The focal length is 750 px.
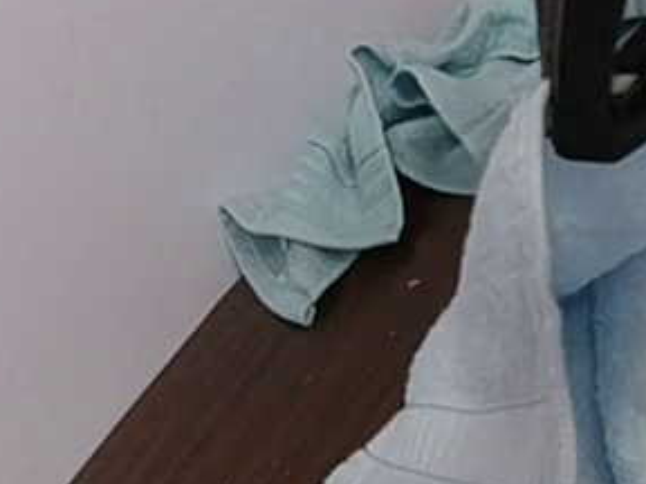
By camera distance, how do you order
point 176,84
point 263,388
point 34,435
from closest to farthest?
point 263,388 → point 34,435 → point 176,84

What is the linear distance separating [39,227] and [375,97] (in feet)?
0.72

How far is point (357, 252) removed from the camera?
41.6 cm

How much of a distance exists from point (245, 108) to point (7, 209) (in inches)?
6.55

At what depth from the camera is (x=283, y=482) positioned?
0.31m

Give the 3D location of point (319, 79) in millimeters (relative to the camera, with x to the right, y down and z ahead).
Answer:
(-4, -113, 520)

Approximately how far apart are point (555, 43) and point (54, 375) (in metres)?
0.39

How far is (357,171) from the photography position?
0.44 meters

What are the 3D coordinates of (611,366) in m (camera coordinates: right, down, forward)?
(0.083, 0.036, 0.205)

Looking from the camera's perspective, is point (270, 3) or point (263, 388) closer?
point (263, 388)

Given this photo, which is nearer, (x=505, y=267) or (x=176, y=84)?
(x=505, y=267)

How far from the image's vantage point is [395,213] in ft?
1.33

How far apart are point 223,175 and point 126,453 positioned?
184 millimetres

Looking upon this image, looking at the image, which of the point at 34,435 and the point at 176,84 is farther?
the point at 176,84

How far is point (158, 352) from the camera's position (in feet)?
1.54

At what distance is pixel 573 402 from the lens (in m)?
0.21

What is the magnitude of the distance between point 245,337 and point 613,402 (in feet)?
0.87

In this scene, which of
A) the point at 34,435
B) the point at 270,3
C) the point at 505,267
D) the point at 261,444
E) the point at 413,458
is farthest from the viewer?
the point at 270,3

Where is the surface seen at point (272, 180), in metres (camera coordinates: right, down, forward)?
(-0.034, -0.041, 0.505)

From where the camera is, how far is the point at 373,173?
429 millimetres

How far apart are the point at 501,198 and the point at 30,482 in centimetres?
38.0

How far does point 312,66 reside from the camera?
51.5 cm

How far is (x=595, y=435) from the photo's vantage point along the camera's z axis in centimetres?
19.9
